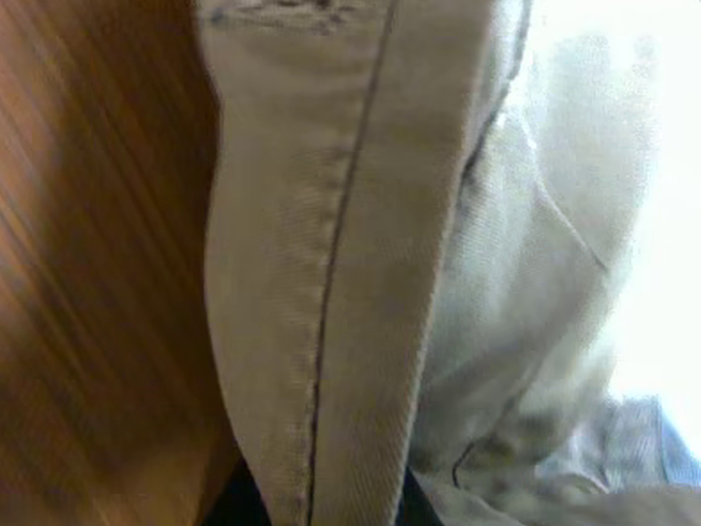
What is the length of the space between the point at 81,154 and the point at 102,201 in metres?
0.010

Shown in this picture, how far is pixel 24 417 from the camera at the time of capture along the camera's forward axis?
0.108m

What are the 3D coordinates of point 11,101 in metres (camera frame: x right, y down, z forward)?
(-0.064, -0.031, 0.105)

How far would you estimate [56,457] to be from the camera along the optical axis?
113 millimetres

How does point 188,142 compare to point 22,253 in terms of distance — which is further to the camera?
point 188,142

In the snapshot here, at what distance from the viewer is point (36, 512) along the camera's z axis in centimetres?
11.1

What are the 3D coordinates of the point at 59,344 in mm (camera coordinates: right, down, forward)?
(-58, 16, 112)

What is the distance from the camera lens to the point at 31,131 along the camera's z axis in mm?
108

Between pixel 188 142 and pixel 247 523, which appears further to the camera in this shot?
pixel 188 142

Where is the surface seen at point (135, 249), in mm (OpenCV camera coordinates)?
(-46, -3, 122)

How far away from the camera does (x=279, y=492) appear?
0.226ft

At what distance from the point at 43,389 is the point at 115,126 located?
55 millimetres

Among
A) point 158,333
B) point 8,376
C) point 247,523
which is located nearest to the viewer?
point 247,523

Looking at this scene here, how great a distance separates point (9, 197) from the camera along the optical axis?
0.346ft

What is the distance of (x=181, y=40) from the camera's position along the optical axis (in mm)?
128

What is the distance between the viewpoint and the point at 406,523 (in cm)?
6.2

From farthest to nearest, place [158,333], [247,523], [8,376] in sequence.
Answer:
[158,333]
[8,376]
[247,523]

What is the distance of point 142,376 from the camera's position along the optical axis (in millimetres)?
125

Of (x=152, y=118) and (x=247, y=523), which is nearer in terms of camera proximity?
(x=247, y=523)

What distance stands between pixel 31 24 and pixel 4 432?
3.06 inches

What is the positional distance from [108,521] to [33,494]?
0.058 ft

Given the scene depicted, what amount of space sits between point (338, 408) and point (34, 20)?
0.094 metres

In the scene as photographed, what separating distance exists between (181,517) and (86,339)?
0.048 meters
